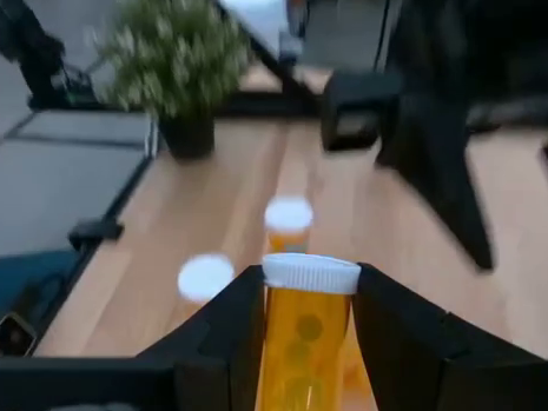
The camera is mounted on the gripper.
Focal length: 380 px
- the cap at pixel (289, 216) grasp width: 4.4 cm.
- depth at the cap at pixel (289, 216): 35.6 cm.
